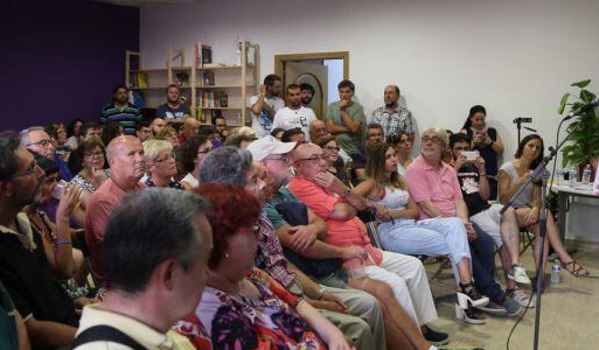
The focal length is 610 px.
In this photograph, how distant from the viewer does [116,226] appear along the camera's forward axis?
3.85 ft

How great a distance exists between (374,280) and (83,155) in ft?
8.16

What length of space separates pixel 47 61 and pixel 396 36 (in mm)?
5081

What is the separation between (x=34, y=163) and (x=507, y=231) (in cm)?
365

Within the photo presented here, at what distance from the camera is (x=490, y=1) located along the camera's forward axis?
7.35m

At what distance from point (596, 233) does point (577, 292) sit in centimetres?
236

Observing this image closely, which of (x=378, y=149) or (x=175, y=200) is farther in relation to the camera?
(x=378, y=149)

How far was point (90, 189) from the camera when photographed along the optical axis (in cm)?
410

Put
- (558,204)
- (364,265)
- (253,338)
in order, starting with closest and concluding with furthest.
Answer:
(253,338)
(364,265)
(558,204)

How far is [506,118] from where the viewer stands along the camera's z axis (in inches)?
289

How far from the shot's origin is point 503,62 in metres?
7.31

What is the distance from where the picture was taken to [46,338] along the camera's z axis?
2.02m

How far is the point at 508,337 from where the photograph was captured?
3776 millimetres

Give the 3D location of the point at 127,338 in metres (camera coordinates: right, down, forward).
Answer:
(-0.29, 0.28, 1.02)

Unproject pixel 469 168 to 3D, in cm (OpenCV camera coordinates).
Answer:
(144, -5, 517)

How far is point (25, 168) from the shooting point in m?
2.17

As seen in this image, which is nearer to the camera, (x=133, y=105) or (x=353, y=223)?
(x=353, y=223)

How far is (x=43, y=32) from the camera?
8.90 m

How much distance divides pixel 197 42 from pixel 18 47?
8.56ft

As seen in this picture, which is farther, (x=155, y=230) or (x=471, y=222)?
(x=471, y=222)

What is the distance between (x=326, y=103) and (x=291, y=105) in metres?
2.15

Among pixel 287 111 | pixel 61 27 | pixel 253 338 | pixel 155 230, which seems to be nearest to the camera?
pixel 155 230

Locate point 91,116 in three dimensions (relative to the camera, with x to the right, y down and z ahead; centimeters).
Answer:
(-330, -94, 967)
